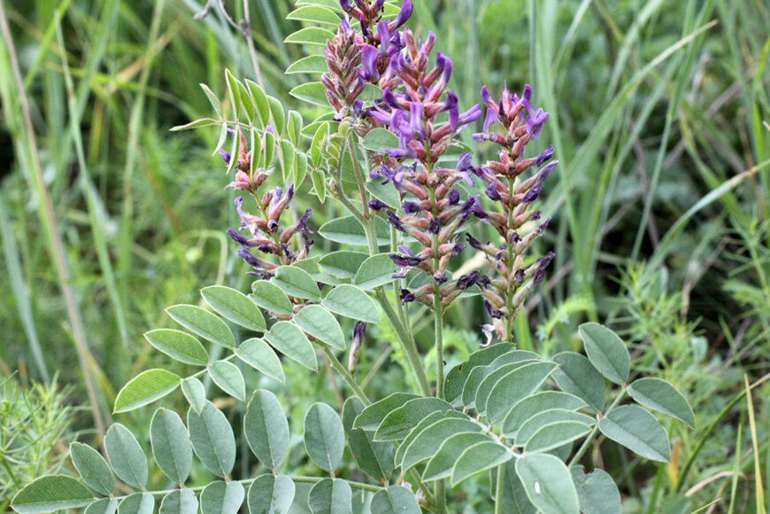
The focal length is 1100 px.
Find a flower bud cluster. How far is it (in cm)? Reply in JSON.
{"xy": [512, 204], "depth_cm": 43.1}
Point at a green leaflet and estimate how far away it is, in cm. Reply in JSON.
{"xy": [171, 445], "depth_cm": 45.0}
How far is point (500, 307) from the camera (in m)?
0.448
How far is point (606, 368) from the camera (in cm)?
45.4
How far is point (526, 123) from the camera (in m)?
0.432
